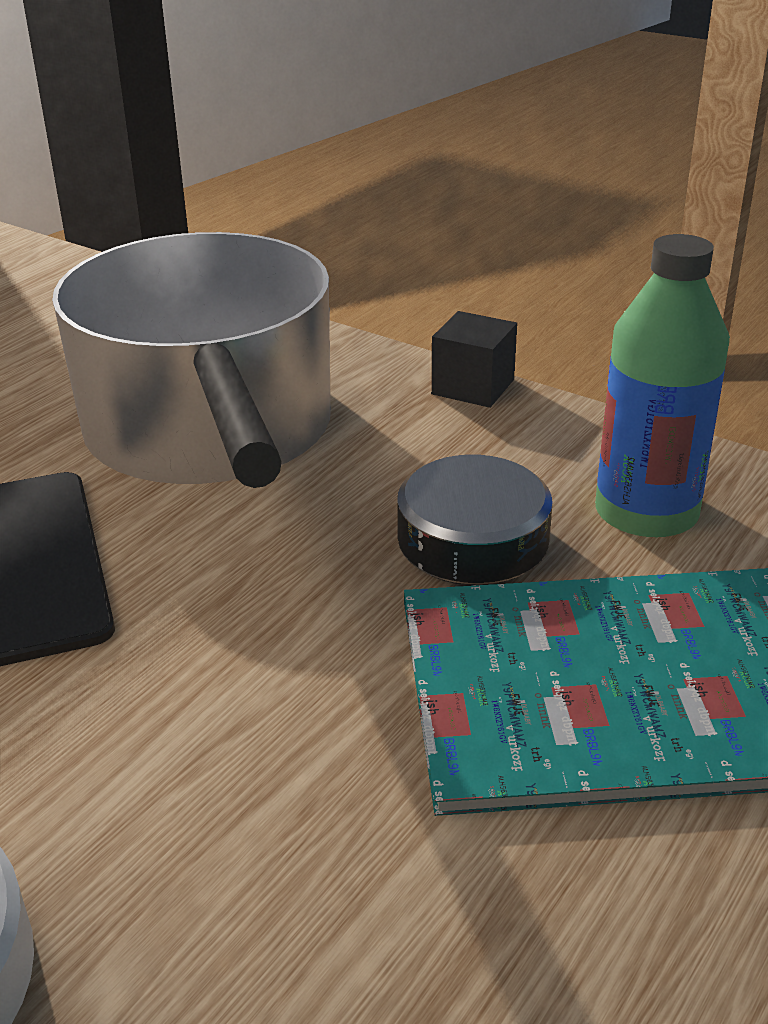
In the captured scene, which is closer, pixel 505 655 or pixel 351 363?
pixel 505 655

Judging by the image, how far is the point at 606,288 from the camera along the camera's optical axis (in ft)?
9.48

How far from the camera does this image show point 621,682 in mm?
556

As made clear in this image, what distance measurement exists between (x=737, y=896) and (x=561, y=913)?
2.81 inches

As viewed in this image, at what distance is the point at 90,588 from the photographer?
2.041 feet

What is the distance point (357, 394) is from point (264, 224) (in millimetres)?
2585

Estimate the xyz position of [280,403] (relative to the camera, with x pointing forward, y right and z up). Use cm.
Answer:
(70.9, -6.2, 6.6)

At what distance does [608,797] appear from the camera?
0.51m

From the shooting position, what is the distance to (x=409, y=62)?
4.05 m

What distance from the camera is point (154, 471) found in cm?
71.6

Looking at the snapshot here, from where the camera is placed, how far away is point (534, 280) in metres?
2.93

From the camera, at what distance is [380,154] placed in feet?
12.30

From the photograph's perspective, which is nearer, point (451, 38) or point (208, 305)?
point (208, 305)

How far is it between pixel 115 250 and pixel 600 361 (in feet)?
6.29

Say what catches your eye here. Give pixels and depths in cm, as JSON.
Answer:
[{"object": "block", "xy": [473, 358], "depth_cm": 77.5}, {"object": "bottle", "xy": [663, 395], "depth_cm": 61.5}]

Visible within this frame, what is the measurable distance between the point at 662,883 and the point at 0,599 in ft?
1.18

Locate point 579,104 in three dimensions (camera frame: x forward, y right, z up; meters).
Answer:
(4.170, 0.694, 1.446)

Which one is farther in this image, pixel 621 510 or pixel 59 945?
pixel 621 510
